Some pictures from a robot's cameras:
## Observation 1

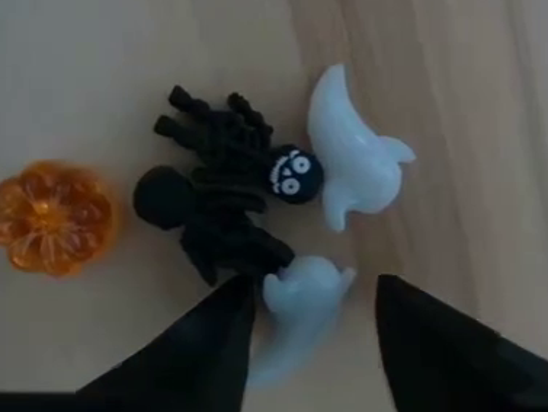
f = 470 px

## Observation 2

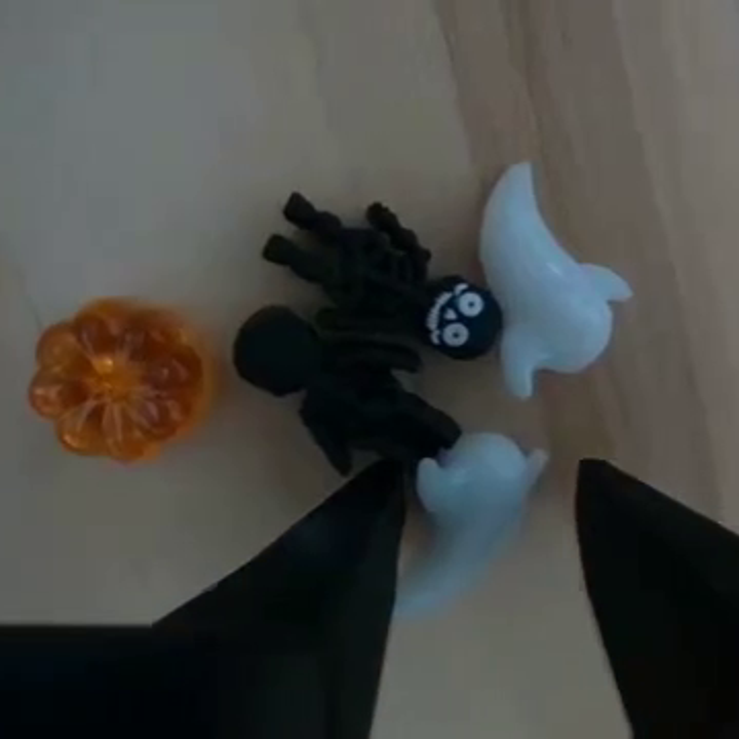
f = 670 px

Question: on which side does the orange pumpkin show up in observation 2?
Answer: left

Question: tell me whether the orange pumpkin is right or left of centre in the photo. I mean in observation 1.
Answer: left

